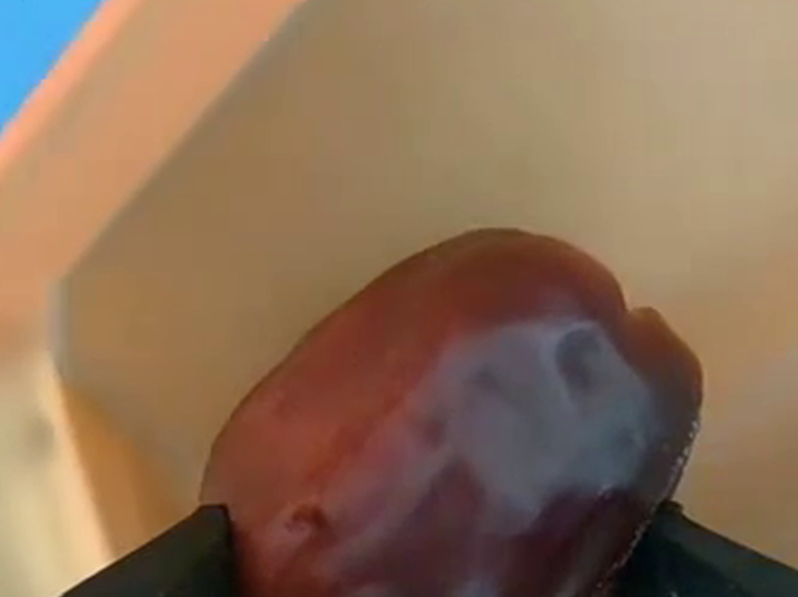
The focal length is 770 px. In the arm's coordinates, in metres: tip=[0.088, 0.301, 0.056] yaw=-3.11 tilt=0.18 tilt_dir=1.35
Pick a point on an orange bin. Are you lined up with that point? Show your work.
Orange bin: pixel (176, 181)
Where the gripper would land: (422, 529)
Offset right in the picture ≈ -0.045 m
Offset up in the picture ≈ 0.032 m
Picture right, in the arm's axes = (cos(yaw), sin(yaw)) = (cos(-3.11), sin(-3.11)) = (-1.000, -0.032)
Picture up, in the arm's axes = (-sin(yaw), cos(yaw)) = (0.032, -1.000)
Move = offset right * picture right + offset up * picture up = -0.045 * (-1.000, -0.032) + 0.032 * (0.032, -1.000) = (0.046, -0.031) m
New position = tip + move = (0.088, 0.301) + (0.046, -0.031) = (0.134, 0.270) m
Length of the move = sqrt(0.046^2 + (-0.031)^2) = 0.055 m
Lined up (within 0.02 m)? 0.055 >= 0.02, so no
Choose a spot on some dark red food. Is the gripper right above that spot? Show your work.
Dark red food: pixel (454, 480)
Where the gripper would land: (422, 529)
Offset right in the picture ≈ 0.003 m
Offset up in the picture ≈ 0.016 m
Picture right, in the arm's axes = (cos(yaw), sin(yaw)) = (cos(-3.11), sin(-3.11)) = (-1.000, -0.032)
Picture up, in the arm's axes = (-sin(yaw), cos(yaw)) = (0.032, -1.000)
Move = offset right * picture right + offset up * picture up = 0.003 * (-1.000, -0.032) + 0.016 * (0.032, -1.000) = (-0.002, -0.016) m
New position = tip + move = (0.088, 0.301) + (-0.002, -0.016) = (0.086, 0.285) m
Length of the move = sqrt((-0.002)^2 + (-0.016)^2) = 0.016 m
Lined up (within 0.02 m)? 0.016 < 0.02, so yes
